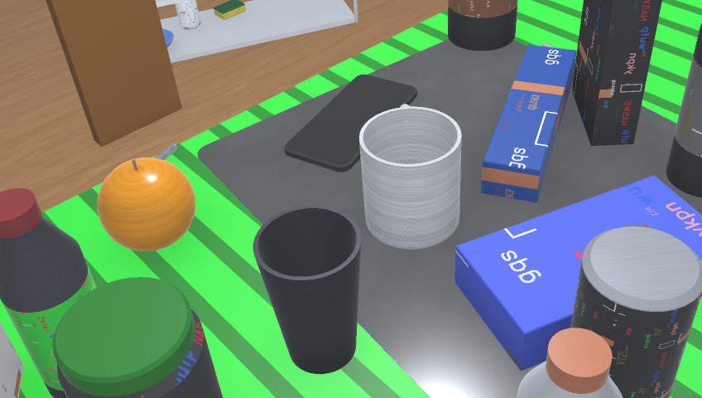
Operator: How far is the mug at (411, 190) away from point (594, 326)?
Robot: 19.2 centimeters.
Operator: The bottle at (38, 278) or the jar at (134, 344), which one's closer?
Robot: The jar.
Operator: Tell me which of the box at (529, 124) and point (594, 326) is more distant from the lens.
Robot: The box at (529, 124).
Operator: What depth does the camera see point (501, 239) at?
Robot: 58.0 centimeters.
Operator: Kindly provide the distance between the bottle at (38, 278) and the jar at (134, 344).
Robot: 10.3 centimeters.
